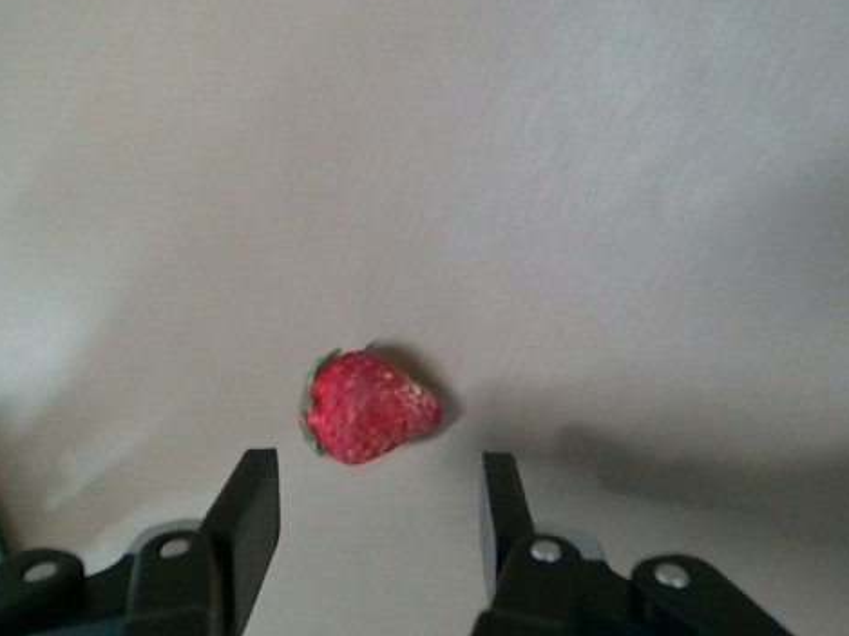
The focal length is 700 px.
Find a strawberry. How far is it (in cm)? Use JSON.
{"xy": [361, 408], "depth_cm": 18.8}
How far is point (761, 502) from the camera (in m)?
0.158
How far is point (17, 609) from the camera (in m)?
0.100
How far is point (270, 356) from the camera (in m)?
0.240
